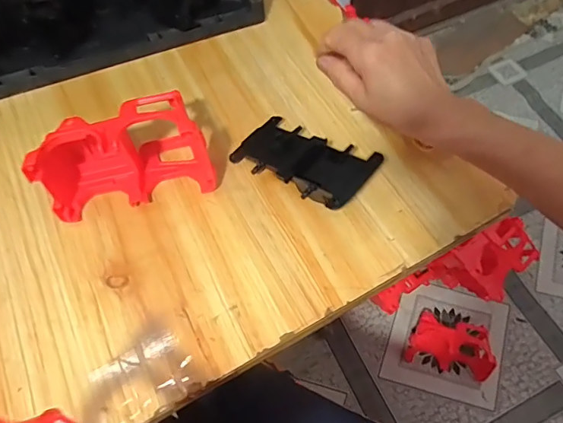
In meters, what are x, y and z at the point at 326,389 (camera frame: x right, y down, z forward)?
(0.087, 0.345, 0.837)

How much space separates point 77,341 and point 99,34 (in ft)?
1.24

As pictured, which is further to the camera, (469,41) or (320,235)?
(469,41)

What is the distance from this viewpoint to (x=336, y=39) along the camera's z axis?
35.2cm

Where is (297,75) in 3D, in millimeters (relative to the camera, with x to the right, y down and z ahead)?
(19, -163, 517)

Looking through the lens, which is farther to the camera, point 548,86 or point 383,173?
point 548,86

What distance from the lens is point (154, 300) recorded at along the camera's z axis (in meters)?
0.39

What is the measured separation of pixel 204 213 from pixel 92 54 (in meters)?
0.27

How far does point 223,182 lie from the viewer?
0.45 meters

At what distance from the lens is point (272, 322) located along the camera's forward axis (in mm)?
372

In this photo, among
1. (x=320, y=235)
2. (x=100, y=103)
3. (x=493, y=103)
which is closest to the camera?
(x=320, y=235)

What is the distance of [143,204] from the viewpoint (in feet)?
1.42

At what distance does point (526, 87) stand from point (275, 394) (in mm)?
1139

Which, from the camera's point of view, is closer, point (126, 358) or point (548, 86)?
point (126, 358)

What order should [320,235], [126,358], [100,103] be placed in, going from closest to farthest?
[126,358], [320,235], [100,103]

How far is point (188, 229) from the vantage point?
1.377ft

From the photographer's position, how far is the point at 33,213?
438 millimetres

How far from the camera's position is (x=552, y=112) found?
1.16 meters

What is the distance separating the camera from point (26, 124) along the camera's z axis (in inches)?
19.53

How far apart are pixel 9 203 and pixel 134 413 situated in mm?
256

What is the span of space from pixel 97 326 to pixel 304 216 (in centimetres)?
21.1

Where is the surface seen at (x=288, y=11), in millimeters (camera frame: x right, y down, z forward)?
(9, -265, 572)

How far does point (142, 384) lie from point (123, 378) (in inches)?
0.68
